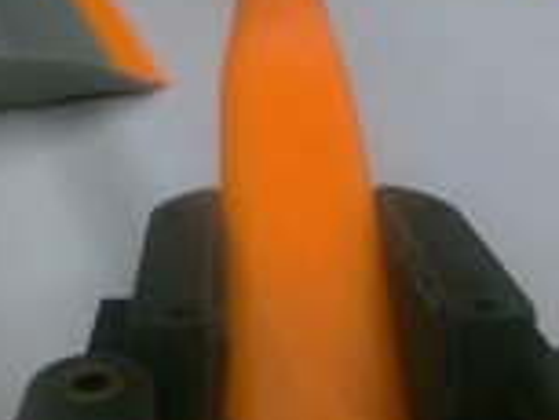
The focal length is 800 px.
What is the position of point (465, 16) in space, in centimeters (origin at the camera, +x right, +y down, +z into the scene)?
(7.2, -7.5, 31.5)

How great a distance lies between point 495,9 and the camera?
1.057 ft

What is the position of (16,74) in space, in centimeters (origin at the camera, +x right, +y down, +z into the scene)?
(-7.8, -4.0, 23.0)

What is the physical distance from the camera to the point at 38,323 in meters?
0.187

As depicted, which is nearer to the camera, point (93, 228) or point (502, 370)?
point (502, 370)

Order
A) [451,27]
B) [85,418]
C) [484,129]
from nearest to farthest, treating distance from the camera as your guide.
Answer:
[85,418]
[484,129]
[451,27]

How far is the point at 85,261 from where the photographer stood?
203 millimetres

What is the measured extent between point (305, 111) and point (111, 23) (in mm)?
189

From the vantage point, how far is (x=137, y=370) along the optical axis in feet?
0.236

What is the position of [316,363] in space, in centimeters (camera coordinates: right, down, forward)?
(0.4, 1.6, 8.4)

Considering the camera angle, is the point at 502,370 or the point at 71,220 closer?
the point at 502,370

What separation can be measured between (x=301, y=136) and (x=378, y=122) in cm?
16.3

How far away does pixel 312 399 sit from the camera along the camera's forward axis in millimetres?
81

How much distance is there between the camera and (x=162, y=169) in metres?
0.231

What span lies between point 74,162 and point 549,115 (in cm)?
16.0

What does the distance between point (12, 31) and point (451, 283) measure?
0.220 m

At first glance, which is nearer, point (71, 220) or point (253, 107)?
point (253, 107)

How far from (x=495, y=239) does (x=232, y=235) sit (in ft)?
0.489

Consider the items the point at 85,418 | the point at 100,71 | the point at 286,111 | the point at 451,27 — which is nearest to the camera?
the point at 85,418

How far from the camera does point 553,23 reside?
12.60 inches

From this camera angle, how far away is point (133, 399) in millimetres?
67

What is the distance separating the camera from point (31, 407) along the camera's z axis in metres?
0.066

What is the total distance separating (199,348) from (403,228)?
3.2cm
